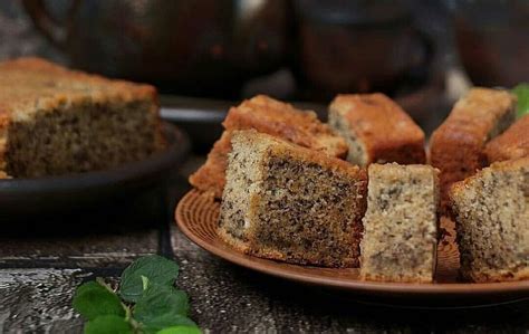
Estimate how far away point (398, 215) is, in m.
0.67
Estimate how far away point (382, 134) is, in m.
0.79
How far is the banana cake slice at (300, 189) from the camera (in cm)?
70.0
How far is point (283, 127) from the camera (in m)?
0.78
